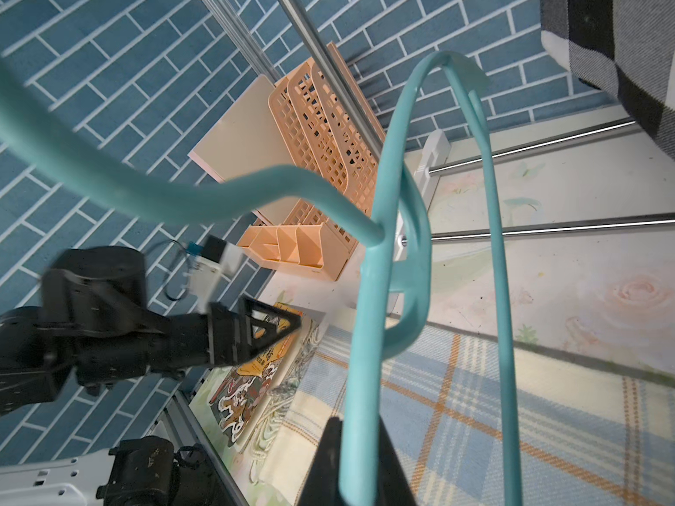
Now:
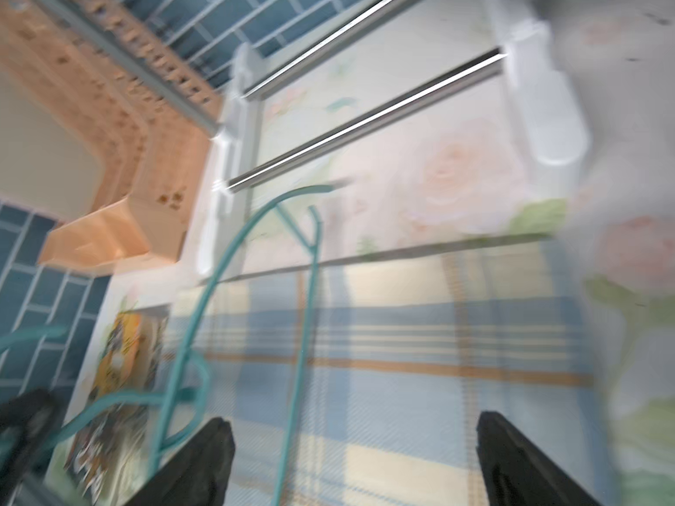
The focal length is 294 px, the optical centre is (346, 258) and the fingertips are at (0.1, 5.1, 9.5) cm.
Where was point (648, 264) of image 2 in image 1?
out of view
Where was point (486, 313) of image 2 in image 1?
[665, 451]
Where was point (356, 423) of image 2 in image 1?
[493, 489]
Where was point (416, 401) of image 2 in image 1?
[564, 499]
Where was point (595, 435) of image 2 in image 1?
out of view
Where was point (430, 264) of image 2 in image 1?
[607, 380]
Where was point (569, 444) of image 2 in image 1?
out of view
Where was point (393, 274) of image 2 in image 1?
[561, 373]
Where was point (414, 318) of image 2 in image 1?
[577, 422]
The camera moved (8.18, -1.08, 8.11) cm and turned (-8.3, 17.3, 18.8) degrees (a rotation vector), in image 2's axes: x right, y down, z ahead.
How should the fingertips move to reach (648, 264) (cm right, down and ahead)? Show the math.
Same point in image 1: out of view, so can't triangulate
Estimated depth ≈ 18.6 cm
Right of the camera = (x - centre x) · depth / focal length = (648 - 346) · 18.6 / 294 = 19.1 cm
Down from the camera = (y - centre y) · depth / focal length = (264 - 258) · 18.6 / 294 = 0.4 cm
Offset = (right, down, depth) - fingertips = (19.1, 0.4, 18.6) - (0.1, 5.1, 9.5) = (19.0, -4.7, 9.1) cm
Would the fingertips close on that exact spot? no
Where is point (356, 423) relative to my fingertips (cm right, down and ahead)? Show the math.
Same point in image 1: (493, 489)
Lens distortion: small
Without the rotation = (493, 489) rotated by (8.3, -17.3, -18.8) degrees = (434, 372)
Shift in x = 434 - 356 = 78 px
Pixels from centre = 434 - 346 = 88 px
Depth = (focal length · move right - pixels from centre · move ahead) / shift = (294 · 8.18 - 88 · 8.11) / 78 = (2404.92 - 713.68) / 78 = 1691.24 / 78 = 21.7 cm
Right of the camera ≈ 0.7 cm
Down from the camera ≈ 11.3 cm
Offset = (right, down, depth) - fingertips = (0.7, 11.3, 21.7) - (0.1, 5.1, 9.5) = (0.6, 6.2, 12.2) cm
Would the fingertips close on that exact spot? no
